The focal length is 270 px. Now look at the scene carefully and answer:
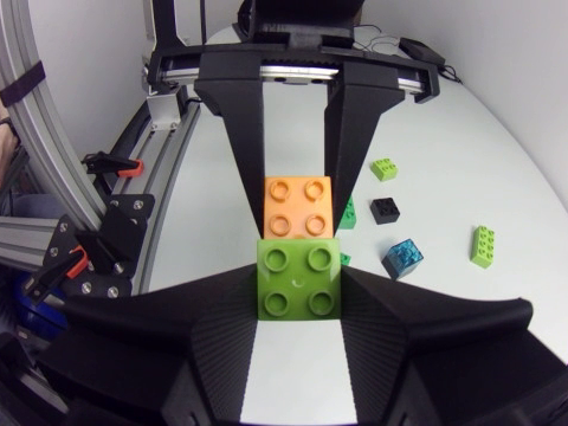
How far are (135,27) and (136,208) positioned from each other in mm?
1999

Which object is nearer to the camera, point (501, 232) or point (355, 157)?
point (355, 157)

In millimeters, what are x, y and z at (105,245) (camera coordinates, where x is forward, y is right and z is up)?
(229, -181, -35)

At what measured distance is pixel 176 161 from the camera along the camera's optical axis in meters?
0.400

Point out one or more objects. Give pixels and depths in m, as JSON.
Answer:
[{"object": "green brick", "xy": [301, 278], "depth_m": 0.095}, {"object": "orange brick", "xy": [299, 207], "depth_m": 0.120}]

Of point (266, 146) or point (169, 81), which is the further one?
point (266, 146)

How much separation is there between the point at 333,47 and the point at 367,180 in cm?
32.5

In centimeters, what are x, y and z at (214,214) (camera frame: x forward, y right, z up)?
(36.1, -9.5, -0.3)

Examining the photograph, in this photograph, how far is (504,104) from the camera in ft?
1.948

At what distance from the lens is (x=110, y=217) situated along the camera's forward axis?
0.778 ft

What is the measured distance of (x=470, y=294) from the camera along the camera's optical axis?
0.289 m

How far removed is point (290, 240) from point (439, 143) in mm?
540

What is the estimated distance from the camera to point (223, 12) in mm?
2106

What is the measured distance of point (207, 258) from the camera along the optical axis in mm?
319

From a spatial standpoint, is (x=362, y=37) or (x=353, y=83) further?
(x=362, y=37)

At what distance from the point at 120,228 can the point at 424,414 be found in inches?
11.57

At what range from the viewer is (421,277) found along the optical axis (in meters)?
0.308

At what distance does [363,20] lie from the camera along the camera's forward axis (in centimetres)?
171.3
